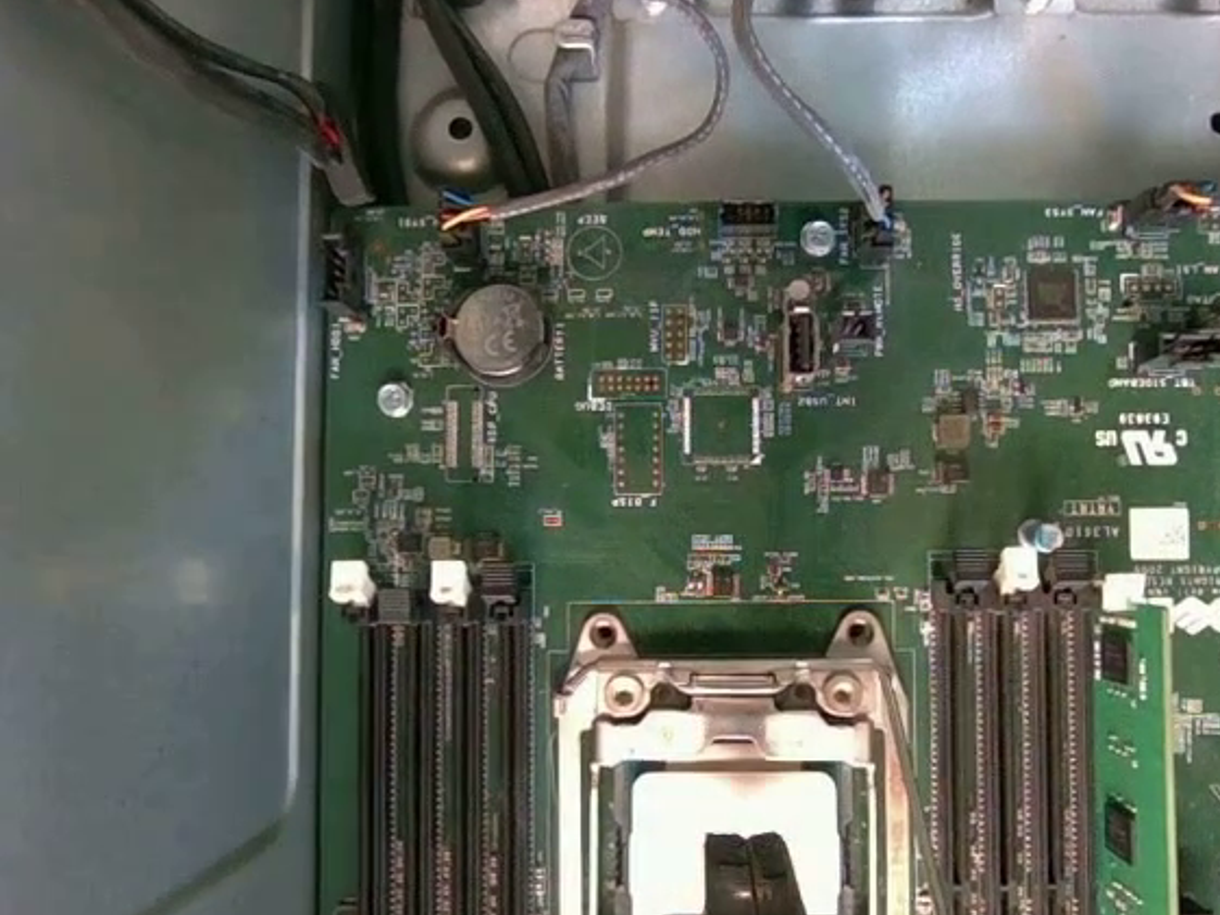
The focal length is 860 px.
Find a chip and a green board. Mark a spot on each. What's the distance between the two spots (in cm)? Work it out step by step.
Chip: pixel (1051, 283), depth ≈ 19.0 cm
Green board: pixel (703, 490), depth ≈ 19.0 cm
Offset across the image ≈ 9.0 cm
Depth offset = 19.0 - 19.0 = 0.0 cm
Total distance = sqrt(offset across the image^2 + depth offset^2) = sqrt(9.0^2 + 0.0^2) = 9.0 cm
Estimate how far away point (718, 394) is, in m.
0.19
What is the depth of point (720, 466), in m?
0.19
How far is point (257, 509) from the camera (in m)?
0.17
